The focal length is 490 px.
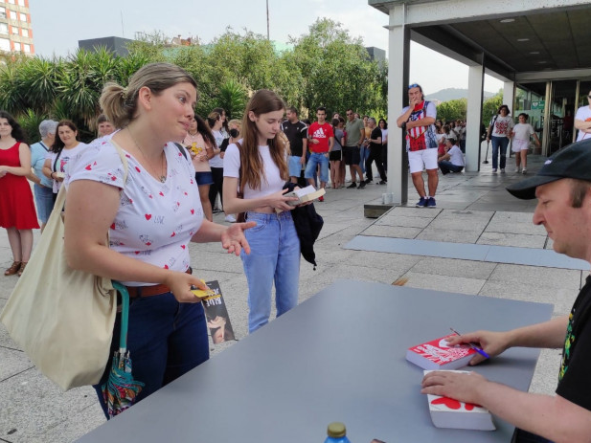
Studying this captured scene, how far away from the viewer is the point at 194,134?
722cm

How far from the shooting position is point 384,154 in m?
11.8

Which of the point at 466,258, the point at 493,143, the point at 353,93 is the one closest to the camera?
the point at 466,258

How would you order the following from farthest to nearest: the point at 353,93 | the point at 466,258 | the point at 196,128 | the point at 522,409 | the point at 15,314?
the point at 353,93 > the point at 196,128 > the point at 466,258 > the point at 15,314 > the point at 522,409

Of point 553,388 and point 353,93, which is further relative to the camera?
point 353,93

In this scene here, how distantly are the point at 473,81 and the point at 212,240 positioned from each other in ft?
39.2

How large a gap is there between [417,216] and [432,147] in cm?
109

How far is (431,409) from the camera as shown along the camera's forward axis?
121 centimetres

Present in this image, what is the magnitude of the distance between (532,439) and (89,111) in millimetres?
17820

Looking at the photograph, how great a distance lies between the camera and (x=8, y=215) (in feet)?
17.7

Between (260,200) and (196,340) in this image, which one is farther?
(260,200)

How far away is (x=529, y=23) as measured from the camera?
29.8ft

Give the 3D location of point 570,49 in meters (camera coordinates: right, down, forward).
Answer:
(6.90, -4.33, 12.00)

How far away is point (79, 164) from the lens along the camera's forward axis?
1509mm

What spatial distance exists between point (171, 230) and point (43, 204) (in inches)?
213

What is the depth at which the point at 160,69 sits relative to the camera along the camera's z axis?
1.68 m

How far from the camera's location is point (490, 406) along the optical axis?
3.86 feet

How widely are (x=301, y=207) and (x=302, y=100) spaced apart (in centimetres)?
2936

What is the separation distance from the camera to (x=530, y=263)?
4.93m

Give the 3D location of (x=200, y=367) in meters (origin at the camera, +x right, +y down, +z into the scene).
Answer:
(-0.30, 0.46, 1.55)

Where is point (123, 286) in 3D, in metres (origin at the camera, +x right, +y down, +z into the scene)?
(-0.55, 0.21, 1.59)

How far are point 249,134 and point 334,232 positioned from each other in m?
4.21

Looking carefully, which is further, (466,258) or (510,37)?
(510,37)
